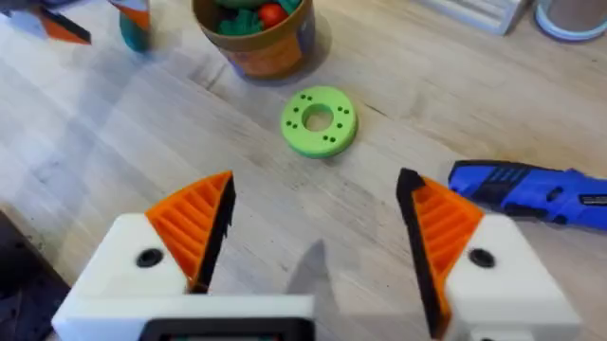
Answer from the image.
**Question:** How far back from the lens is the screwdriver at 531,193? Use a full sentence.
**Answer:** From the viewpoint of this photo, the screwdriver at 531,193 is 0.317 metres away.

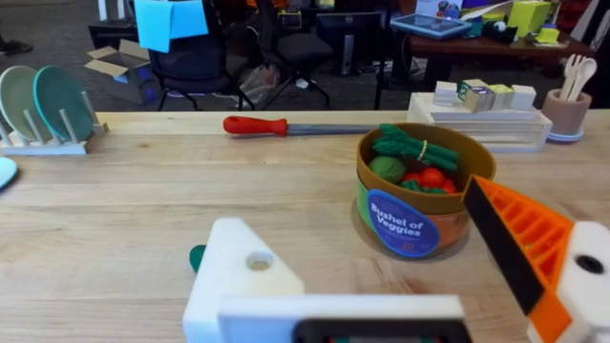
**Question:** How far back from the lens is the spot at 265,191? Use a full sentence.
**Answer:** From the viewpoint of this photo, the spot at 265,191 is 0.468 metres away.

